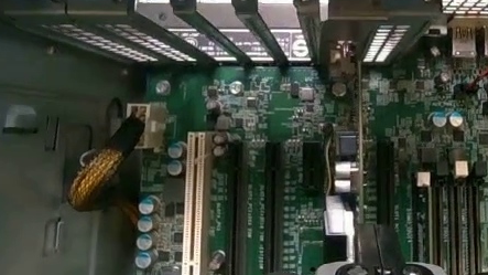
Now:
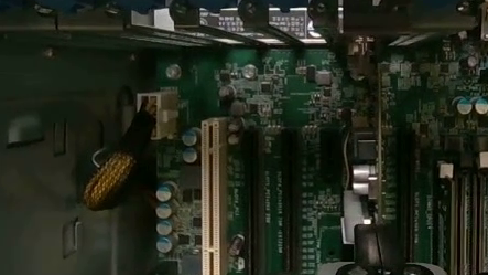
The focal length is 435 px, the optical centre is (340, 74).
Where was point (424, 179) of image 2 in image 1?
[403, 192]
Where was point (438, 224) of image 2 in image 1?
[418, 237]
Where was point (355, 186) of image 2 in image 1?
[337, 184]
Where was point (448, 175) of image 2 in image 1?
[426, 183]
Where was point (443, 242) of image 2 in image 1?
[423, 255]
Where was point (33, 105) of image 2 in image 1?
[31, 96]
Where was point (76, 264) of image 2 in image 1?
[55, 265]
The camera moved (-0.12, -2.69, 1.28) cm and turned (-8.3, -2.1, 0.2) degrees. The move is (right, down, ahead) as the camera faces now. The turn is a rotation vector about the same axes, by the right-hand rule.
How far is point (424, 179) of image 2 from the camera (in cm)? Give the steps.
Match in image 1: (403, 192)
Lens distortion: small
Without the rotation = (403, 192) rotated by (8.3, 2.1, -0.2) degrees = (418, 127)
Parallax in y = 127 - 179 = -52 px
Pixels from centre = 127 - 74 = 53 px
Depth = (focal length × move down - pixels from centre × move ahead) / parallax = (435 × (-2.69) - 53 × 1.28) / (-52) = (-1170.15 - 67.84) / (-52) = -1237.99 / (-52) = 23.8 cm
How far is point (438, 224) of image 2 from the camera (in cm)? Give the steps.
Match in image 1: (418, 237)
Lens distortion: small
Without the rotation = (418, 237) rotated by (8.3, 2.1, -0.2) degrees = (431, 169)
Parallax in y = 169 - 224 = -55 px
Pixels from centre = 169 - 74 = 95 px
Depth = (focal length × move down - pixels from centre × move ahead) / parallax = (435 × (-2.69) - 95 × 1.28) / (-55) = (-1170.15 - 121.6) / (-55) = -1291.75 / (-55) = 23.5 cm
